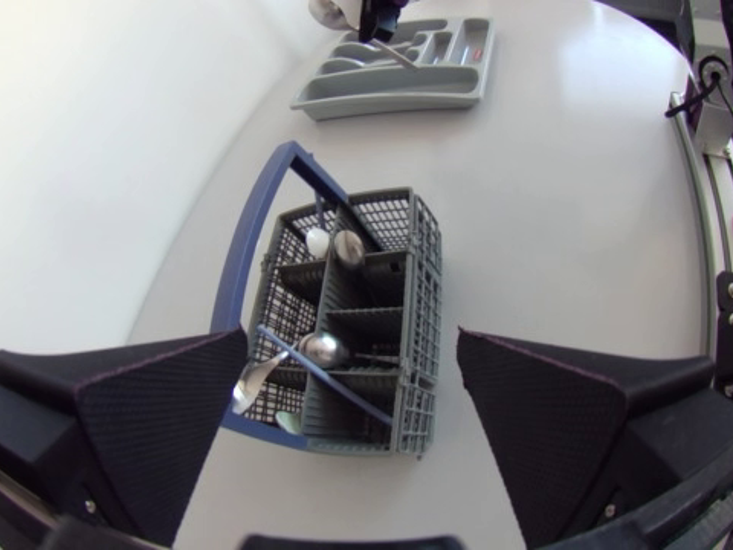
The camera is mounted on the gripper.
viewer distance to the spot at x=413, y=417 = 247 millimetres.
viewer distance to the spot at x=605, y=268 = 297 millimetres.
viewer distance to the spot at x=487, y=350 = 88 millimetres.
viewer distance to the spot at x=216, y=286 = 535 millimetres.
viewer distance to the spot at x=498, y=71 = 483 millimetres.
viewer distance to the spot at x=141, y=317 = 604 millimetres.
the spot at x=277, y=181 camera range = 222 millimetres.
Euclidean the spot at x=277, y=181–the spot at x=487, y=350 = 183 millimetres.
